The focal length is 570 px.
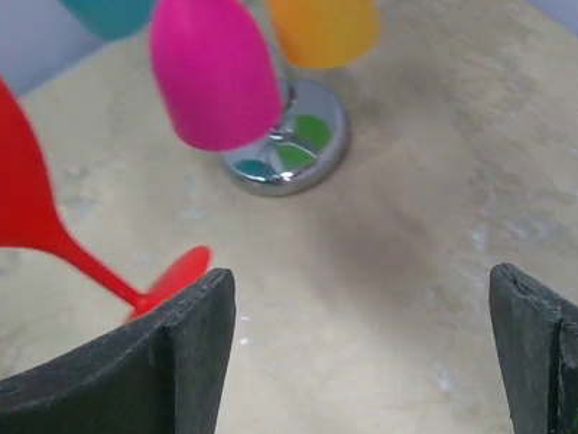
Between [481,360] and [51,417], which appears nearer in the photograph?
[51,417]

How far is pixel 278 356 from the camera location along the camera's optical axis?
51.3cm

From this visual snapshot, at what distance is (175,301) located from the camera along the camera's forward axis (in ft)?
0.406

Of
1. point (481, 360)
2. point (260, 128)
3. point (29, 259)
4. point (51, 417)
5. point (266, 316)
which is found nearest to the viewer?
point (51, 417)

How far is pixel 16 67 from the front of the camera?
2.677 feet

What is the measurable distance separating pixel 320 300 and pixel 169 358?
42.9 cm

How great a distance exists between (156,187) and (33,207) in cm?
41.9

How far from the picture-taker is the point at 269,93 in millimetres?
396

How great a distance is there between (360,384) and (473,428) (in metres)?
0.099

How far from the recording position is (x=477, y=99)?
583 mm

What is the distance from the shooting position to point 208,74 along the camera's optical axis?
0.363 metres

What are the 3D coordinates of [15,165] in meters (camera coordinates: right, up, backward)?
(-0.102, 0.019, -0.228)

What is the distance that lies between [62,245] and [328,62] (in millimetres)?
233

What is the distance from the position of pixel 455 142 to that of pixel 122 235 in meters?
0.366

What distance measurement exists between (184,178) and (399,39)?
0.295 metres

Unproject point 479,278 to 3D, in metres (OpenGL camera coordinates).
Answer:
(0.169, -0.055, -0.489)

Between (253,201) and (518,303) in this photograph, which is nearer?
(518,303)

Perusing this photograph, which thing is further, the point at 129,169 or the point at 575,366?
the point at 129,169

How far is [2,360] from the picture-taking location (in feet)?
1.978

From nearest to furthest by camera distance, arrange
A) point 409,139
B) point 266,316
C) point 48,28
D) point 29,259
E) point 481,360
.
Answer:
point 481,360 < point 266,316 < point 409,139 < point 29,259 < point 48,28

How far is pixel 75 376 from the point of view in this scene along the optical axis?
0.283ft

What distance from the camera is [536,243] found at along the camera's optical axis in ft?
1.599

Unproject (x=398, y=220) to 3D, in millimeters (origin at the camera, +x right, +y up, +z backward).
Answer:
(106, -4, -542)
